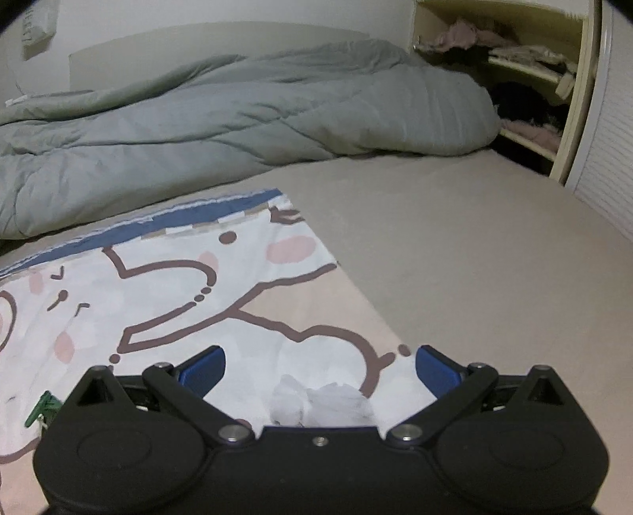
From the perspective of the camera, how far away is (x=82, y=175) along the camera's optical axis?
40.8 cm

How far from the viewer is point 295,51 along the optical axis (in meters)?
0.738

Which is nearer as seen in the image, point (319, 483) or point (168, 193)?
point (319, 483)

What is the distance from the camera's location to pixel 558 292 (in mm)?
356

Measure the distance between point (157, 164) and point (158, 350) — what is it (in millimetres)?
391

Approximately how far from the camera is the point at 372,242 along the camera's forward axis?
1.382ft

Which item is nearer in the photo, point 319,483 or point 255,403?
point 319,483

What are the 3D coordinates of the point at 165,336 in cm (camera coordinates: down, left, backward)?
(6.2, 16.1, -26.7)

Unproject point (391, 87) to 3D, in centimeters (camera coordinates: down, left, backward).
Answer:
(-54.2, -19.8, -71.0)

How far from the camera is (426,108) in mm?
714

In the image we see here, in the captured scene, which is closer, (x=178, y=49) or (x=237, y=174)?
(x=237, y=174)

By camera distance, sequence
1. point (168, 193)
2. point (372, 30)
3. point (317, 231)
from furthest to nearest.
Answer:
point (372, 30), point (168, 193), point (317, 231)

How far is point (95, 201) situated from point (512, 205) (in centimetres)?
88.8

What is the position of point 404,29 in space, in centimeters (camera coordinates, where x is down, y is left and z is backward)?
(-112.0, -37.3, -95.7)

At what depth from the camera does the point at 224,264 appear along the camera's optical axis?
35.3 cm

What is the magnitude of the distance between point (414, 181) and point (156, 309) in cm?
55.7

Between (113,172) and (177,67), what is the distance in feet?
1.578

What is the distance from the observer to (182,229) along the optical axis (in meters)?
0.382

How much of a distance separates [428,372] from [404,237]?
0.348 m

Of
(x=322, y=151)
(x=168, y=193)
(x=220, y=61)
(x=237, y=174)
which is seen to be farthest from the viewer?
(x=220, y=61)

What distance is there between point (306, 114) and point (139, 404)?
0.642m

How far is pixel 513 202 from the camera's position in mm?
587

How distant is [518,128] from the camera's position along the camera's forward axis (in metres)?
0.808
